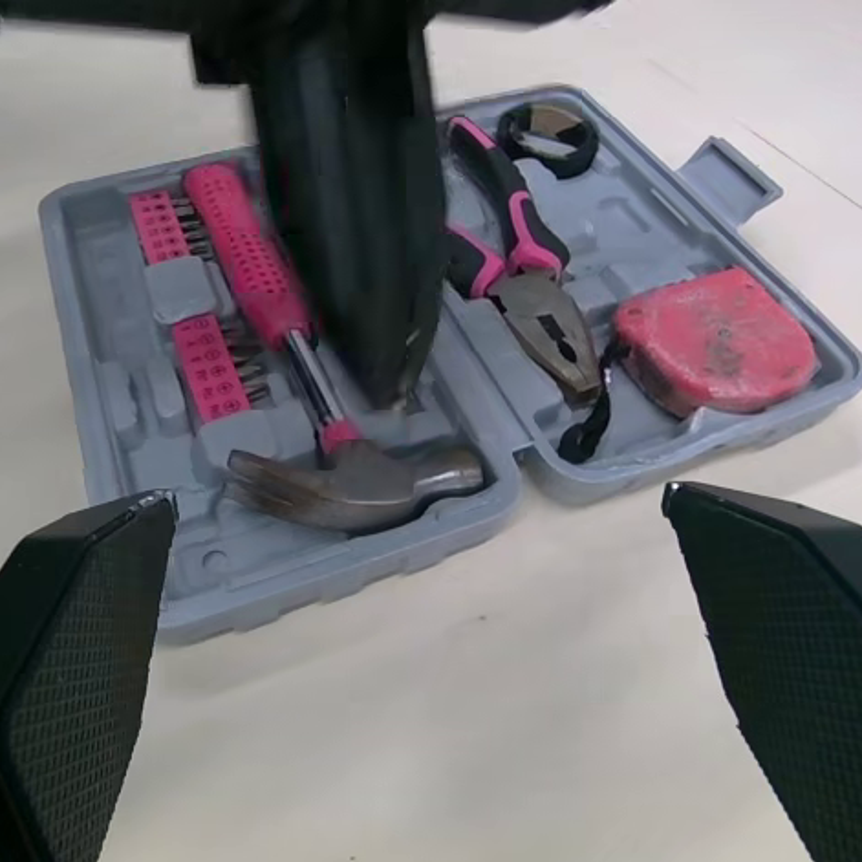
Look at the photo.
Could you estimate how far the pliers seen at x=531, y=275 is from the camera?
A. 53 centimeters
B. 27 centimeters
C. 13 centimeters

B

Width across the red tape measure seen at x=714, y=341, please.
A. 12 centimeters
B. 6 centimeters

B

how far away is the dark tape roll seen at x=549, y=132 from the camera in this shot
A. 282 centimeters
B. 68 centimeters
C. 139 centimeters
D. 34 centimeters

D

